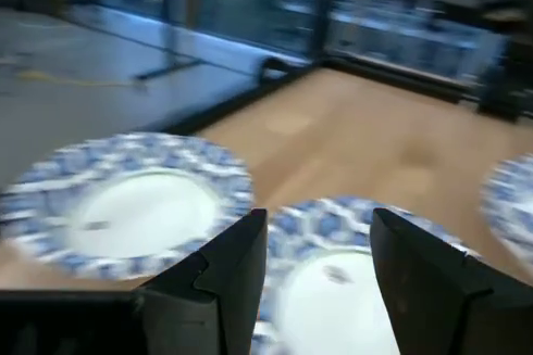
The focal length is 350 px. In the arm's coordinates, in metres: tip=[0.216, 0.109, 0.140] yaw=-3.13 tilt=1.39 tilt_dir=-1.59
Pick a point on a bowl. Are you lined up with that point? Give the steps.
Bowl: at (335, 289)
Where the gripper would land if lowered vertically: below the picture
Error right in the picture: about 0.044 m
Error up in the picture: about 0.100 m
Picture right, in the arm's axes = (cos(yaw), sin(yaw)) = (cos(-3.13), sin(-3.13)) = (-1.000, -0.012)
Picture up, in the arm's axes = (-sin(yaw), cos(yaw)) = (0.012, -1.000)
Move = error right * picture right + error up * picture up = 0.044 * (-1.000, -0.012) + 0.100 * (0.012, -1.000) = (-0.043, -0.101) m
New position = tip + move = (0.216, 0.109) + (-0.043, -0.101) = (0.173, 0.008) m
Distance to move = sqrt((-0.043)^2 + (-0.101)^2) = 0.110 m
Lined up (within 0.02 m)? 0.110 >= 0.02, so no
